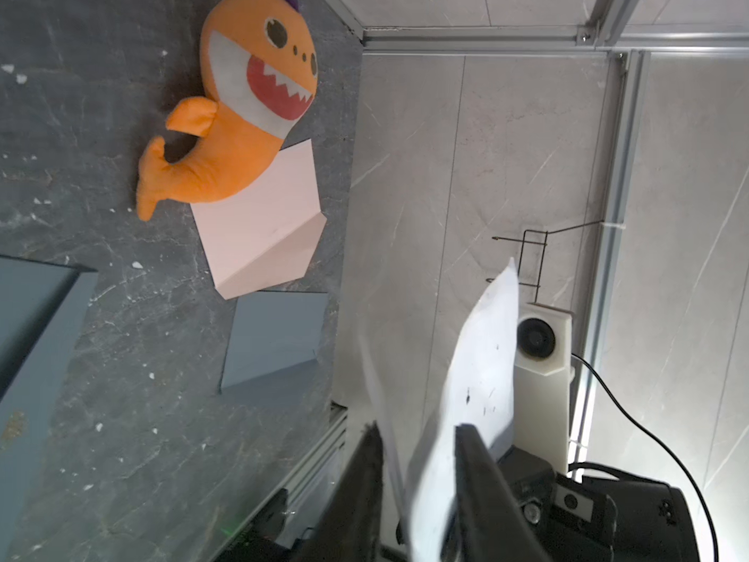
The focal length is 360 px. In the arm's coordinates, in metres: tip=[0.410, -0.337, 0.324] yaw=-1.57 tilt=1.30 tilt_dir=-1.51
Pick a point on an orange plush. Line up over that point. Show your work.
Orange plush: pixel (241, 110)
Going straight down, the gripper lands: left of the image
Error right in the image ≈ 0.230 m
Error up in the image ≈ 0.065 m
Image right, in the arm's axes = (cos(yaw), sin(yaw)) = (cos(-1.57), sin(-1.57)) = (0.001, -1.000)
Image up, in the arm's axes = (-sin(yaw), cos(yaw)) = (1.000, 0.001)
Move = error right × image right + error up × image up = 0.230 × (0.001, -1.000) + 0.065 × (1.000, 0.001) = (0.065, -0.230) m
Goal = tip + move = (0.410, -0.337) + (0.065, -0.230) = (0.475, -0.567) m
Length of the move = √(0.065² + (-0.230)²) = 0.239 m
Lined up before the move (within 0.02 m)? 0.239 ≥ 0.02, so no
